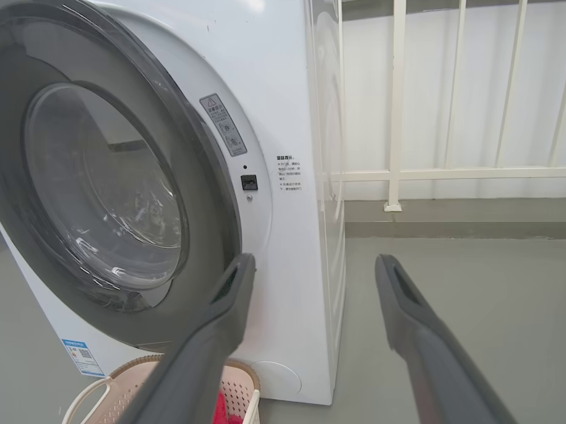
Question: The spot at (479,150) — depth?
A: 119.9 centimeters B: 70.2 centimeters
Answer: A: 119.9 centimeters

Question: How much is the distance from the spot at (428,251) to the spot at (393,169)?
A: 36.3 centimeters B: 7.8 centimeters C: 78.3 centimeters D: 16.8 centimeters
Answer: A: 36.3 centimeters

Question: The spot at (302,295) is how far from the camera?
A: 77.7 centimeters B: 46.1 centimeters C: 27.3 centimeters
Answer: B: 46.1 centimeters

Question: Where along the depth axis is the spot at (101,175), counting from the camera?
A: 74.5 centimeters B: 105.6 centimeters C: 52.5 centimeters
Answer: C: 52.5 centimeters

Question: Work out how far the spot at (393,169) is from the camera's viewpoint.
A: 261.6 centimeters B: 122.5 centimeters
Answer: B: 122.5 centimeters

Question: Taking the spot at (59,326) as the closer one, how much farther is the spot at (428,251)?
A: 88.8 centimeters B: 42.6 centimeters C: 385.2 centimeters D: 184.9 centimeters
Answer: B: 42.6 centimeters

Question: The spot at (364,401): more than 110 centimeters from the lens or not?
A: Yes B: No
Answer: B: No

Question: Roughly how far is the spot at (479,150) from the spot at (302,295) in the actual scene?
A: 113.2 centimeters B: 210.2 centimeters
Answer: A: 113.2 centimeters

